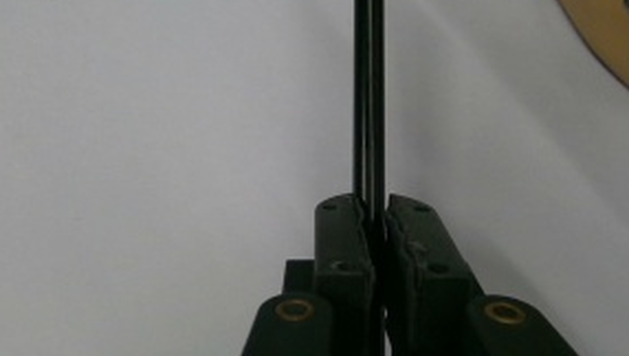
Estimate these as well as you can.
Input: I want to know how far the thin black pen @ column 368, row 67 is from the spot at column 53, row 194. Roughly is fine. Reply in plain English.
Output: I'd say 4 in.
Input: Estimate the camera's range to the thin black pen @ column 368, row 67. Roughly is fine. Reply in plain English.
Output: I'd say 4 in.
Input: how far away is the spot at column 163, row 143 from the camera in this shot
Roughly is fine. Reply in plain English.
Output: The camera is 6 in from the spot at column 163, row 143.
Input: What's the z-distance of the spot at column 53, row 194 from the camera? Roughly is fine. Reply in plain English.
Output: About 6 in from the camera.
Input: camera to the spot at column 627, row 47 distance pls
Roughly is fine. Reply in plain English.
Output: Around 5 in.
